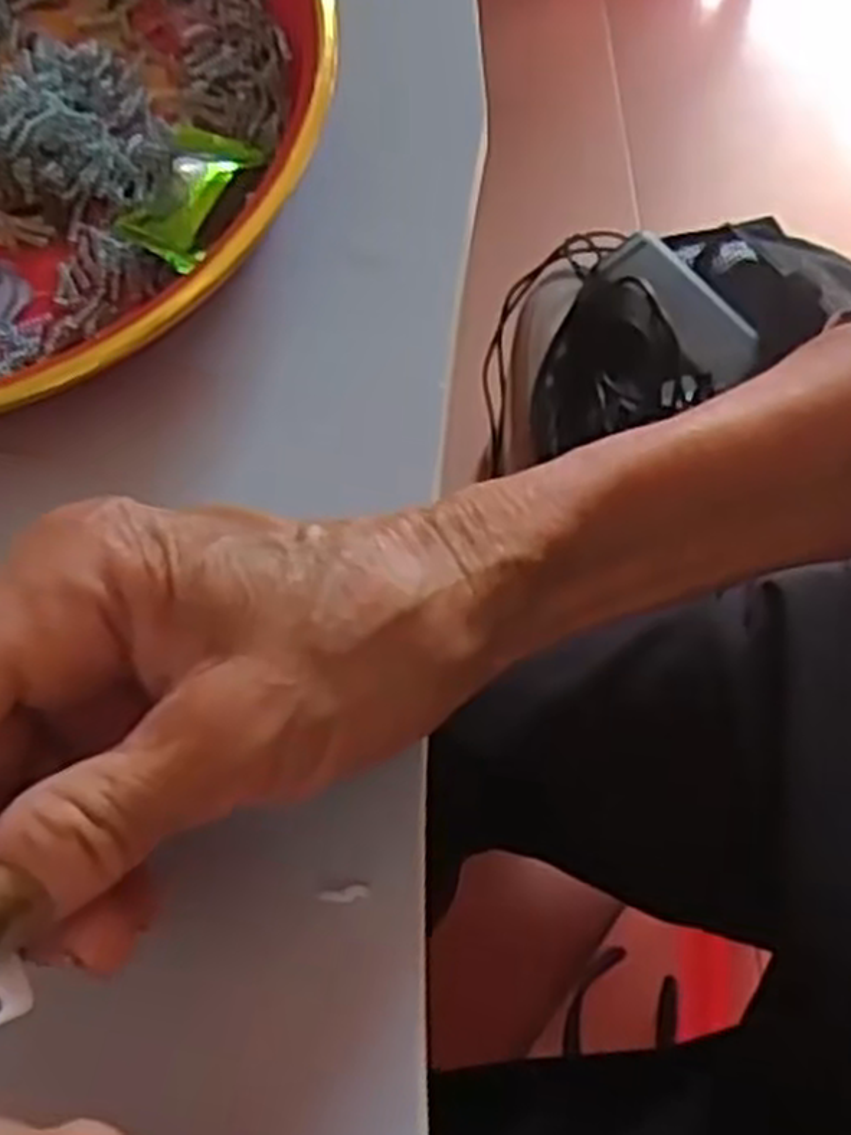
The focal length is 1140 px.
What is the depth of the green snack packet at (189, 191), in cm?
30.6
